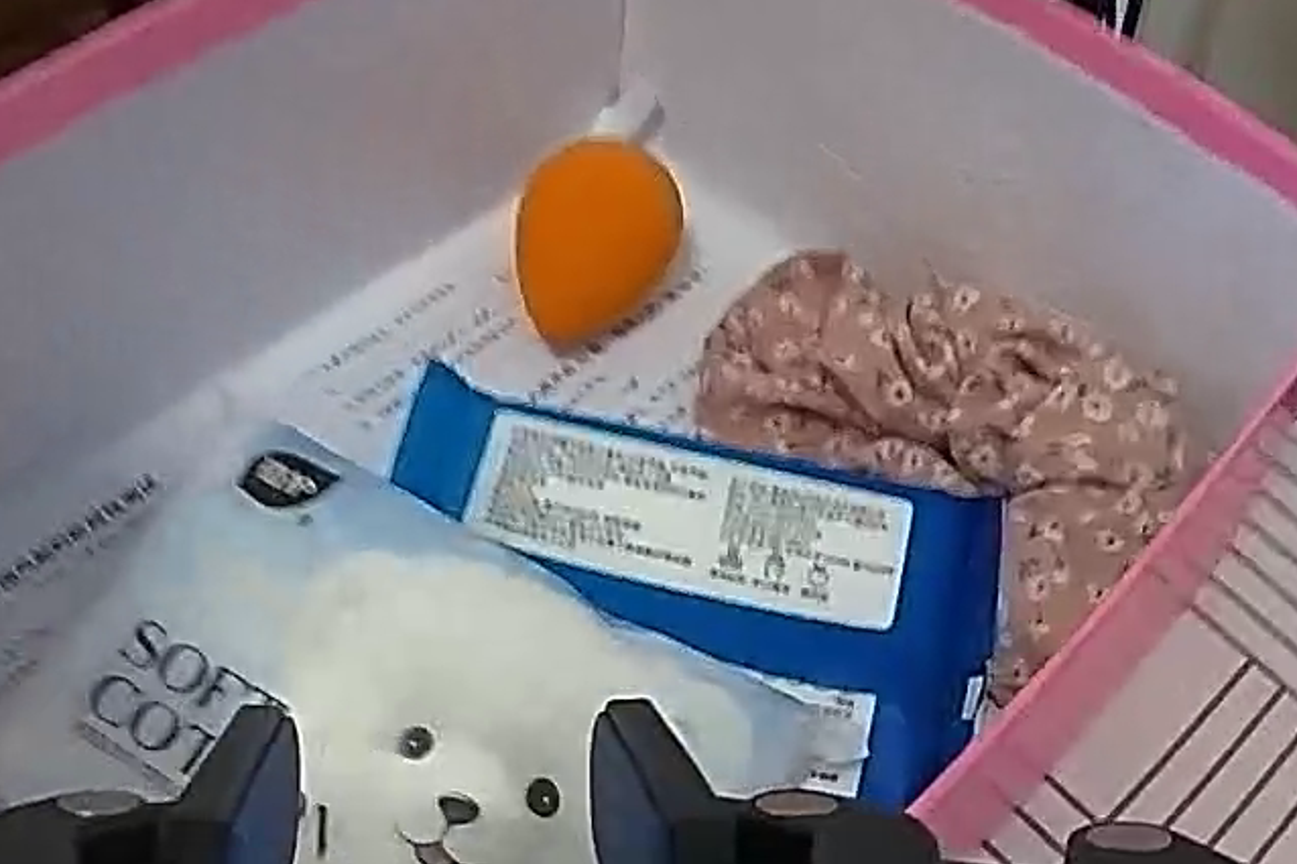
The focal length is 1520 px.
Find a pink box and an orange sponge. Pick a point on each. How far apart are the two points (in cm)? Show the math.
Pink box: at (1174, 114), depth ~ 26.8 cm
Orange sponge: at (598, 267), depth ~ 35.4 cm
Gap in the image plane ~ 10.9 cm
Depth gap = 35.4 - 26.8 = 8.6 cm
Total distance = sqrt(gap in the image plane**2 + depth gap**2) = sqrt(10.9**2 + 8.6**2) = 13.9 cm
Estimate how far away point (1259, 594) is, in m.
0.316
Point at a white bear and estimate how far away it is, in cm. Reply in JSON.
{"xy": [442, 785], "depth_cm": 26.4}
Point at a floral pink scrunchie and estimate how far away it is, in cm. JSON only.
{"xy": [950, 399], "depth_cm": 31.4}
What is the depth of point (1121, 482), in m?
0.283
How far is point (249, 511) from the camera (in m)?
0.296
